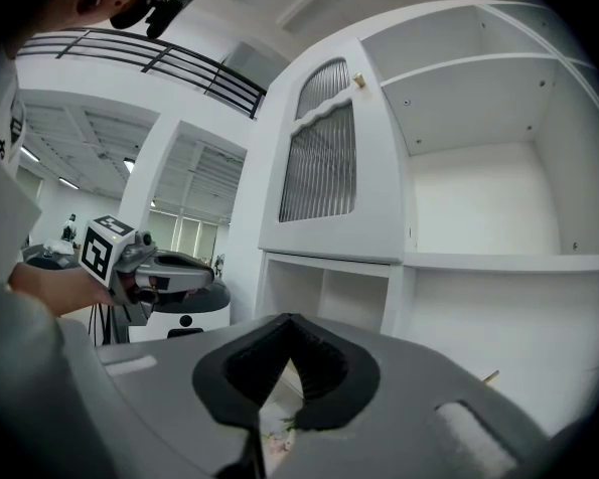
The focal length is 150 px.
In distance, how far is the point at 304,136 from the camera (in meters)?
0.316

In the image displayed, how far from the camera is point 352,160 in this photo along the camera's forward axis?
21.3cm

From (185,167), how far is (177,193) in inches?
53.44

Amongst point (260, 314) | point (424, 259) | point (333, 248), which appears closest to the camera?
point (424, 259)

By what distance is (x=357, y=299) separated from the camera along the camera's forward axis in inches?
15.63

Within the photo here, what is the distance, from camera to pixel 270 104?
4.186ft

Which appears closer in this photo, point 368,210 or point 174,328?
point 368,210

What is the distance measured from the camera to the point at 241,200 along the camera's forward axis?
1223 mm

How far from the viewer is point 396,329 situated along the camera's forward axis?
0.155m

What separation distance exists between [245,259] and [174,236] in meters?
4.725

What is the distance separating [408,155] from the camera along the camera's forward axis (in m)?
0.298

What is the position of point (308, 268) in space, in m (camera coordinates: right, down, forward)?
(0.027, 0.083, 0.435)

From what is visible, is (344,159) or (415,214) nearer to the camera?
(344,159)

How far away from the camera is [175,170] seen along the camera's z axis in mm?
1934

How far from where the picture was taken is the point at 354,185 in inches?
8.02

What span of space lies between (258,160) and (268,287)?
110.6cm

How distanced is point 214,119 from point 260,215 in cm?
129.3

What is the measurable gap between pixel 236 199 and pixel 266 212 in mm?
1169

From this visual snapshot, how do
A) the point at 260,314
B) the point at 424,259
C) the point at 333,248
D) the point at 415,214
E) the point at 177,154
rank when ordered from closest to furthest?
the point at 424,259 → the point at 333,248 → the point at 415,214 → the point at 260,314 → the point at 177,154

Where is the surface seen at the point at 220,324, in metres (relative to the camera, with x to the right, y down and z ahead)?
(-0.371, 0.406, 0.615)

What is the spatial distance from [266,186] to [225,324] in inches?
31.78

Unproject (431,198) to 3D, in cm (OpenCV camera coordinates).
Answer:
(32.5, -10.1, 30.5)

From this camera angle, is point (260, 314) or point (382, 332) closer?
point (382, 332)
